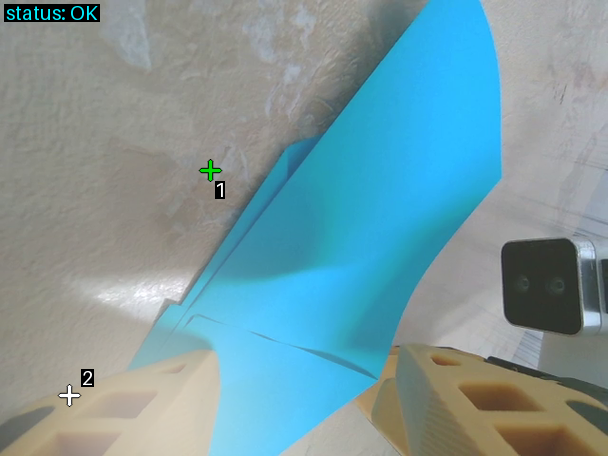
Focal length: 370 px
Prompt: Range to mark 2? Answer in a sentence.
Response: Mark 2 is at a depth of 6.9 cm.

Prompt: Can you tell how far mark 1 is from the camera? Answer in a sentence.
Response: From the viewpoint of this photo, mark 1 is 7.3 cm away.

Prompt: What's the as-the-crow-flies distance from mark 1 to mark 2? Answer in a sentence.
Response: The 3D distance between mark 1 and mark 2 comes to 5.0 cm.

